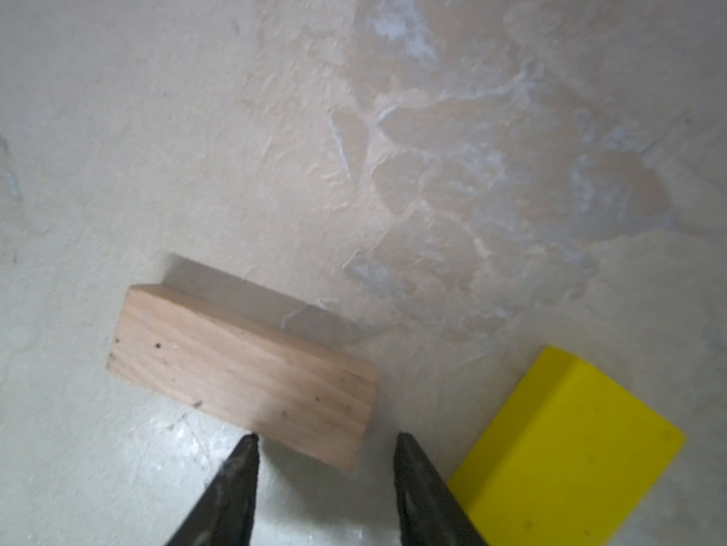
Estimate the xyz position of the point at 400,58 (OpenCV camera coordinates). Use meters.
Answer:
(0.011, -0.061, 0.101)

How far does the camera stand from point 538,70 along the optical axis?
0.332 ft

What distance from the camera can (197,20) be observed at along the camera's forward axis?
10.0 cm

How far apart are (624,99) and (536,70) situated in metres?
0.025

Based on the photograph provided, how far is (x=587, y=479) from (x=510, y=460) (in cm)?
1.8

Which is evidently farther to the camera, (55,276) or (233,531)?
(55,276)

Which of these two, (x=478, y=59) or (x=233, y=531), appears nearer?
(x=233, y=531)

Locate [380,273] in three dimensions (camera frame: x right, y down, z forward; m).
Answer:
(0.004, 0.000, 0.101)

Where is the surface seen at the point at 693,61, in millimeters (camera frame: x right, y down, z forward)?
(90, -55, 101)

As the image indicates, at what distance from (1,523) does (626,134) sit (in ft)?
0.765

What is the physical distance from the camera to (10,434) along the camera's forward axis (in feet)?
0.327

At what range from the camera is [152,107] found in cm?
10.0

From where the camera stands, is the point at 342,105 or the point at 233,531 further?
the point at 342,105

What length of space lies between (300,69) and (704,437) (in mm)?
153

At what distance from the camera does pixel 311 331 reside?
100 mm

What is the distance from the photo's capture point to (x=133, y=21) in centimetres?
10.0

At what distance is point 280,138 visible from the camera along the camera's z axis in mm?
101

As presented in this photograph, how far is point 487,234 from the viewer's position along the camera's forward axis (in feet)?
0.331

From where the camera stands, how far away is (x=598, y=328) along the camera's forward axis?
0.101m

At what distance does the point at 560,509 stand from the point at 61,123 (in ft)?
0.601

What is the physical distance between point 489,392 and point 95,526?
0.446ft
